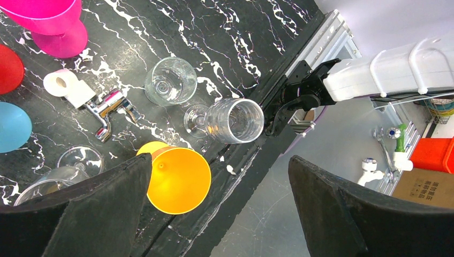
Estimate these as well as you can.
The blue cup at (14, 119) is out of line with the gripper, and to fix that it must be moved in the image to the right.
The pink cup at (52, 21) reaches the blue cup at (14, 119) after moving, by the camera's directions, 13.7cm to the left, 9.3cm down and 10.8cm forward.
